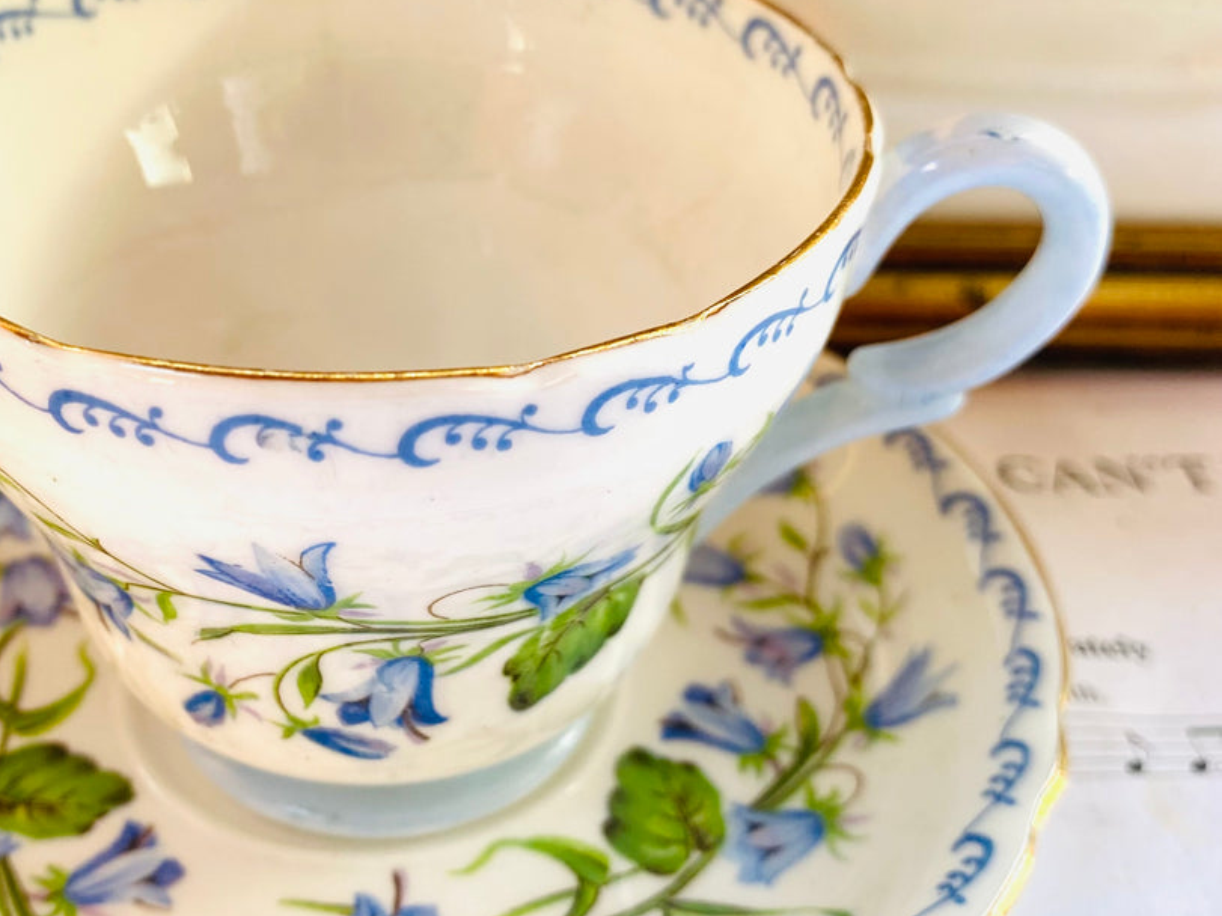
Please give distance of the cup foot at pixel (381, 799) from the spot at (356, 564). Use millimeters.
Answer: The vector from the cup foot at pixel (381, 799) to the spot at (356, 564) has a length of 45 millimetres.
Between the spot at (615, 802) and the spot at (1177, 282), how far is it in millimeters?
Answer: Measured in 3D, the distance from the spot at (1177, 282) to the spot at (615, 802) is 109 millimetres.
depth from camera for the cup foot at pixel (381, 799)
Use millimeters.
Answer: The camera depth at the cup foot at pixel (381, 799) is 190 millimetres.
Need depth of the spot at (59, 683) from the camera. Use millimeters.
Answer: Measured from the camera, the spot at (59, 683) is 207 millimetres away.
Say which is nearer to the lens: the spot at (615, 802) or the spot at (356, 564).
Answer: Between the spot at (615, 802) and the spot at (356, 564), the one that comes first in depth is the spot at (356, 564).
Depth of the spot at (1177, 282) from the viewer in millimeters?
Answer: The spot at (1177, 282) lies at roughly 247 millimetres from the camera.
